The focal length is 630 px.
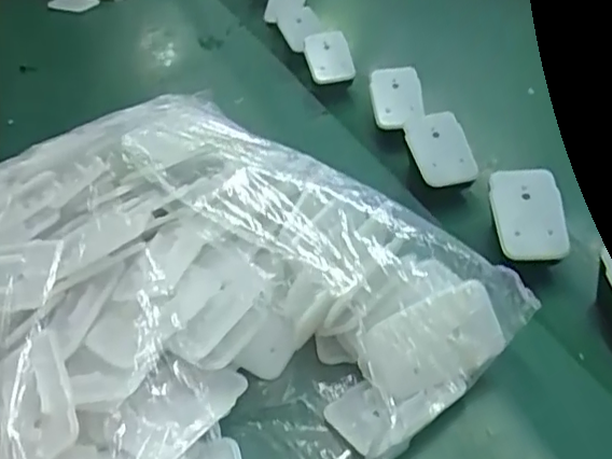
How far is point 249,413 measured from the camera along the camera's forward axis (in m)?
0.33

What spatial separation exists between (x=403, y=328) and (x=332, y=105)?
1.057ft

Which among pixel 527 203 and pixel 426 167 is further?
pixel 426 167

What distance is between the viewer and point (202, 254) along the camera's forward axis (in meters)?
0.34

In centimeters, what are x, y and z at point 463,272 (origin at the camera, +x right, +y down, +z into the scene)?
(8.1, 2.2, 32.2)

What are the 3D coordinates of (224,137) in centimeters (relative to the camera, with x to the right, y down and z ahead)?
(-5.1, -5.7, 39.2)

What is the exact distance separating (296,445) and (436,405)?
0.238 ft

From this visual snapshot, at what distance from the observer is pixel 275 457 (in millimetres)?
311

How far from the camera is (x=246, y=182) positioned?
35.2 centimetres

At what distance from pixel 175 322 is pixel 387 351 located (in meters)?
0.11

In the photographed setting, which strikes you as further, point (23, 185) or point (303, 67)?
point (303, 67)

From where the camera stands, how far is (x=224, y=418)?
0.32 m

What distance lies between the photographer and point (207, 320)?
1.063ft

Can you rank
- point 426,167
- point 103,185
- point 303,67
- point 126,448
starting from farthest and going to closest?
point 303,67 → point 426,167 → point 103,185 → point 126,448

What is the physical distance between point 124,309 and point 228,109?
0.951 feet

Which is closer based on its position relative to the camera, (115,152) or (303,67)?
(115,152)

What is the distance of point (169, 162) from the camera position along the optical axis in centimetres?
37.6

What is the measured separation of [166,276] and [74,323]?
5.4 centimetres

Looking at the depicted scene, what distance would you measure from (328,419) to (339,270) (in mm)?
77

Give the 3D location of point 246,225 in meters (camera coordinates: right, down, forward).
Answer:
(-0.032, -0.002, 0.338)

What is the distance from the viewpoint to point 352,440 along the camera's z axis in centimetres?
31.2

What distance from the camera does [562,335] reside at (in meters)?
0.36

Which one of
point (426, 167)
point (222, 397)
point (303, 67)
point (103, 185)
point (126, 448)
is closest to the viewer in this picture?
point (126, 448)
